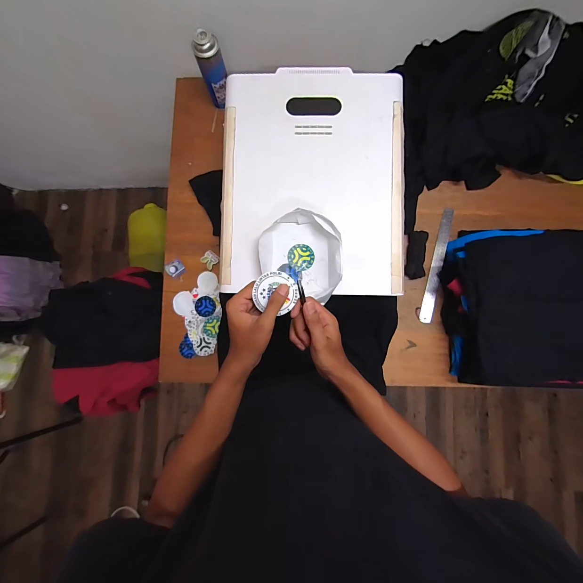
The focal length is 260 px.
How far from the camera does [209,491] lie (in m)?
0.363

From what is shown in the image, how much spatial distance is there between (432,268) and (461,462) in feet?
4.369

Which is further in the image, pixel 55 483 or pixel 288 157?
pixel 55 483

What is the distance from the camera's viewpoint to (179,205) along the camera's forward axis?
74.0cm

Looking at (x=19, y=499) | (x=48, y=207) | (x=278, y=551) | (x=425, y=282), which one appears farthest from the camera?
(x=48, y=207)

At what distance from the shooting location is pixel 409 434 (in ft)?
1.279

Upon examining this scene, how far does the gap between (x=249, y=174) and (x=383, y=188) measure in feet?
0.964

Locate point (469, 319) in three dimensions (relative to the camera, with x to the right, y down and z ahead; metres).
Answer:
(0.415, 0.064, 0.615)

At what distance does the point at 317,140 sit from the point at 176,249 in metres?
0.459

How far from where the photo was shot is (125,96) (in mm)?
1560

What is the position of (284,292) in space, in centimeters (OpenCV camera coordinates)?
(-1.0, 0.2, 37.4)

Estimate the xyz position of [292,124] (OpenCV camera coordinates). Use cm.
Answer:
(0.2, -37.4, 59.1)

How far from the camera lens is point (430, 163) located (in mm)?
696

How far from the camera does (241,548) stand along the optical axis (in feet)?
1.141

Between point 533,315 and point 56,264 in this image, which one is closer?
point 533,315

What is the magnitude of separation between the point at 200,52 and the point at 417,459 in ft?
3.071

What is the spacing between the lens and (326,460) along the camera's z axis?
15.80 inches

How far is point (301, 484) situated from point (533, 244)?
0.862 m

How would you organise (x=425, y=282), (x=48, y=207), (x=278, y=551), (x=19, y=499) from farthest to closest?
(x=48, y=207)
(x=19, y=499)
(x=425, y=282)
(x=278, y=551)

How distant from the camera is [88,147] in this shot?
157.8cm

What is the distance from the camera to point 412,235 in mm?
720

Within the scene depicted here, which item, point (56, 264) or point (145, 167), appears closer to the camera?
point (56, 264)

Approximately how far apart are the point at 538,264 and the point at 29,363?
236.2 centimetres
